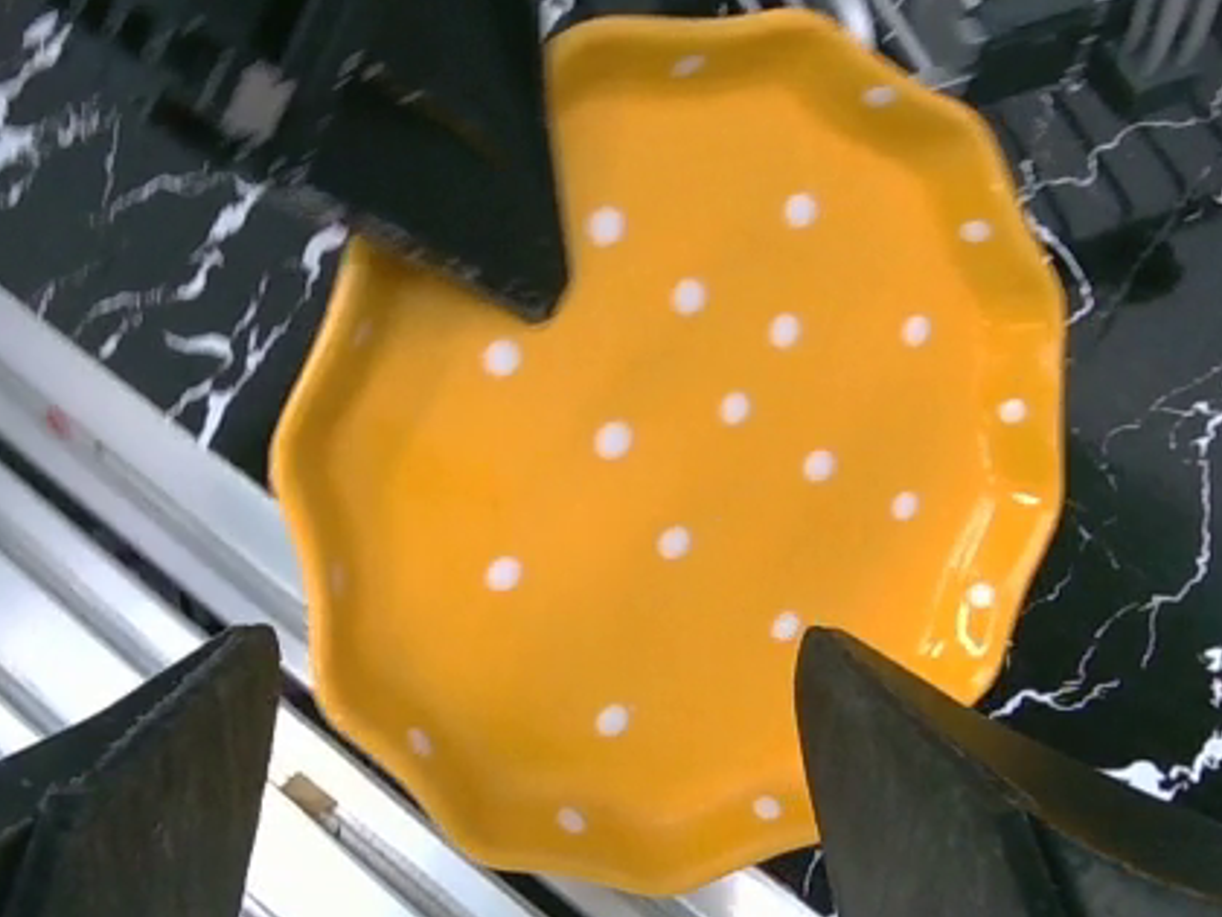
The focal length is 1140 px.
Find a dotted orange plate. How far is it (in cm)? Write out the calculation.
Pixel: (577, 528)
Opposite edges: (380, 760), (990, 140)
Size in pixels = √((990 - 380)² + (760 - 140)²) = 870 px
Physical size ≈ 18.9 cm
Distance from the camera = focal length · physical size / size in pixels = 1140 · 18.9 / 870 = 24.8 cm
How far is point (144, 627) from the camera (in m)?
0.32
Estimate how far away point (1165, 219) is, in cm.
35.3
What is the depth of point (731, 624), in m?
0.27
